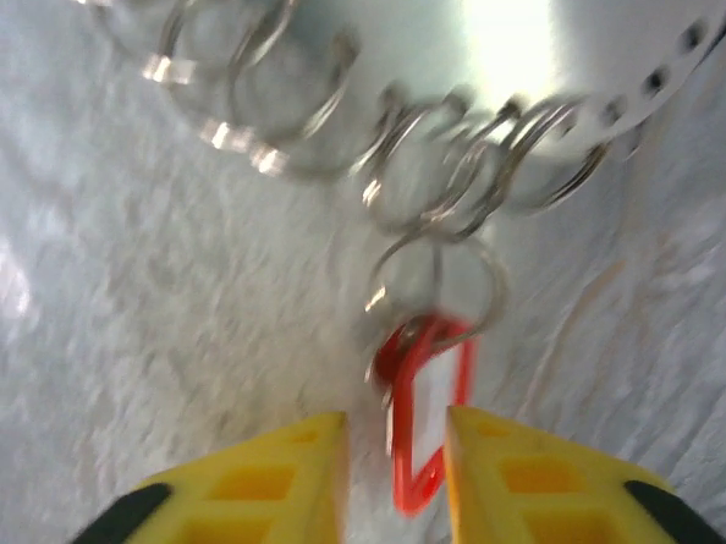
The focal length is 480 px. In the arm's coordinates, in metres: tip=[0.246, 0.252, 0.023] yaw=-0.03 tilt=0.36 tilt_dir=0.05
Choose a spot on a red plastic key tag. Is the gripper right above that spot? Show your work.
Red plastic key tag: pixel (428, 422)
Where the gripper would land: (392, 421)
Error right in the image: about 0.010 m
Error up in the image: about -0.008 m
Image right, in the arm's axes = (cos(yaw), sin(yaw)) = (cos(-0.03), sin(-0.03)) = (1.000, -0.030)
Image up, in the arm's axes = (-sin(yaw), cos(yaw)) = (0.030, 1.000)
Move = error right * image right + error up * image up = 0.010 * (1.000, -0.030) + (-0.008) * (0.030, 1.000) = (0.010, -0.008) m
Goal = tip + move = (0.246, 0.252) + (0.010, -0.008) = (0.256, 0.244) m
Distance to move = sqrt(0.010^2 + (-0.008)^2) = 0.013 m
Lined up (within 0.02 m)? 0.013 < 0.02, so yes
